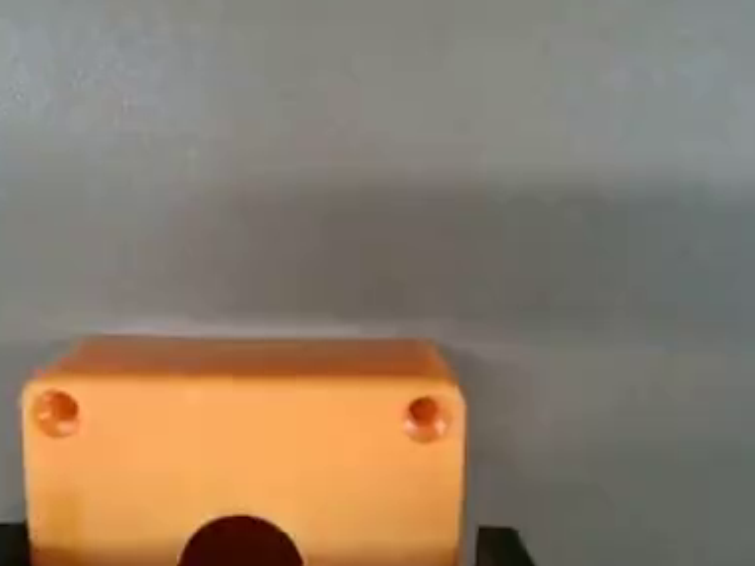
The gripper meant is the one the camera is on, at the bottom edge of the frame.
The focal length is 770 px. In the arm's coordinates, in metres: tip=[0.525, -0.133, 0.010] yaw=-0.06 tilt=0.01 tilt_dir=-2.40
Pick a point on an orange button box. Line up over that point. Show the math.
Orange button box: at (241, 547)
Going straight down, the gripper lands at: (258, 538)
Offset right in the picture ≈ -0.002 m
Offset up in the picture ≈ 0.007 m
Picture right, in the arm's axes = (cos(yaw), sin(yaw)) = (cos(-0.06), sin(-0.06)) = (0.998, -0.060)
Picture up, in the arm's axes = (-sin(yaw), cos(yaw)) = (0.060, 0.998)
Move = offset right × picture right + offset up × picture up = -0.002 × (0.998, -0.060) + 0.007 × (0.060, 0.998) = (-0.002, 0.007) m
New position = tip + move = (0.525, -0.133) + (-0.002, 0.007) = (0.523, -0.126) m
Length of the move = √((-0.002)² + 0.007²) = 0.007 m
Already lined up (within 0.02 m)? 0.007 < 0.02, so yes
